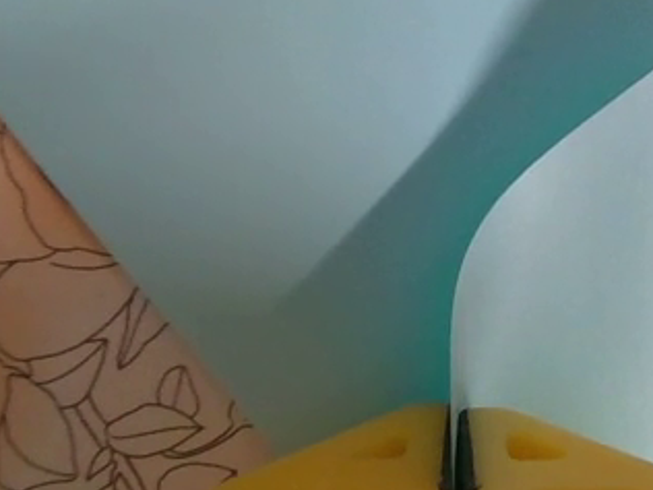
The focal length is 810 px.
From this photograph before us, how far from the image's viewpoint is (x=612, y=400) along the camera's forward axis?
0.349ft

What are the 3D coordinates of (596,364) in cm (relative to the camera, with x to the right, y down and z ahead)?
(3.6, 1.6, 10.5)

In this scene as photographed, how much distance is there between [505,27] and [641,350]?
4.7 centimetres

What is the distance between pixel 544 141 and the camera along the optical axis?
0.336 feet

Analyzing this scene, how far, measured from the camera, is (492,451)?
0.255 ft

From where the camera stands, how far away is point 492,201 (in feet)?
0.334

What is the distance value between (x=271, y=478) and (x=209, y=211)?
1.21 inches

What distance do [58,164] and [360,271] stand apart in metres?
0.035

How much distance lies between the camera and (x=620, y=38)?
10.3 cm

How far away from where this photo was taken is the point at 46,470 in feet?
0.304

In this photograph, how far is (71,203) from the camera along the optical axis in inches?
3.55

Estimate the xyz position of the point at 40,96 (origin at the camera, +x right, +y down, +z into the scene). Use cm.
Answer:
(-3.0, -1.6, 8.8)

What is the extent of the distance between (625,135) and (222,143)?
0.052m

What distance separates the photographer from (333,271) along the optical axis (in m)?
0.097

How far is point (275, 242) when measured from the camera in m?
0.095

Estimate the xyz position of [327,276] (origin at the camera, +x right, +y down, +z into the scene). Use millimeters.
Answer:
(0, 4, 97)

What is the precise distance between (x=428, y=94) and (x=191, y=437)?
0.158ft

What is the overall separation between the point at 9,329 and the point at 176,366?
0.69 inches
